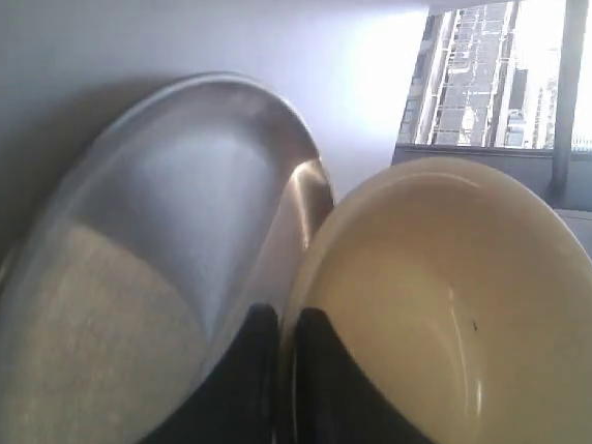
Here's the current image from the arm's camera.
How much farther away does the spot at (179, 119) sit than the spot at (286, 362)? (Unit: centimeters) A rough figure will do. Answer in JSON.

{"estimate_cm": 9}

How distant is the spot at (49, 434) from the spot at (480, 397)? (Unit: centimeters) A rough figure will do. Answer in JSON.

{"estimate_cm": 13}

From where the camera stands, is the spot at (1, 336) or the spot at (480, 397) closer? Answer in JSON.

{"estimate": "spot at (1, 336)"}

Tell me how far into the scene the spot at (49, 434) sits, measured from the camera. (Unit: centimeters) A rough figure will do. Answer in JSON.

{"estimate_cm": 16}

